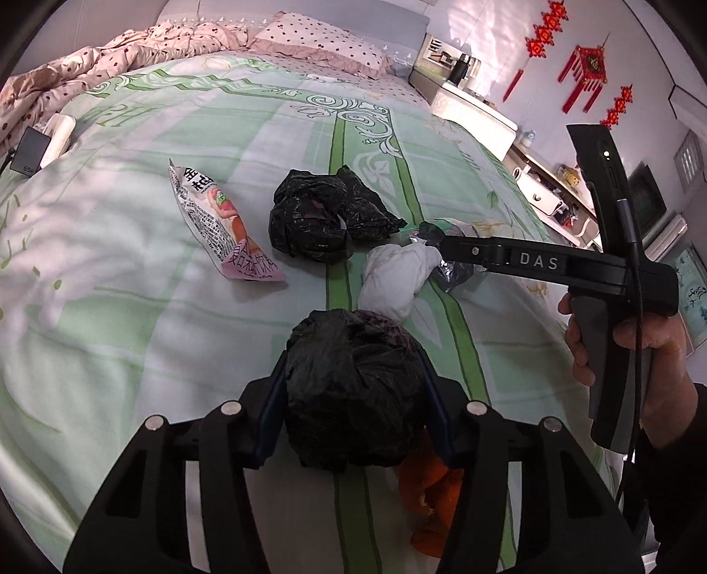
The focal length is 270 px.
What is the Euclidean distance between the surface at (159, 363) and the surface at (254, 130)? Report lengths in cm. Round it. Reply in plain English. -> The 3D distance between the surface at (159, 363) and the surface at (254, 130) comes to 29 cm.
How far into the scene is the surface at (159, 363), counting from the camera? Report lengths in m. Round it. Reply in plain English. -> The estimated depth of the surface at (159, 363) from the camera is 0.10 m.
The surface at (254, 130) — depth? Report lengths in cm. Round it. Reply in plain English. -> Looking through the camera, the surface at (254, 130) is about 28 cm away.
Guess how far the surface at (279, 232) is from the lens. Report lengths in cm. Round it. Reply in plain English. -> The z-distance from the camera to the surface at (279, 232) is 16 cm.
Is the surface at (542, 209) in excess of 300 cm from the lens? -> No
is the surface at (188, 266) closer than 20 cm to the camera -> Yes
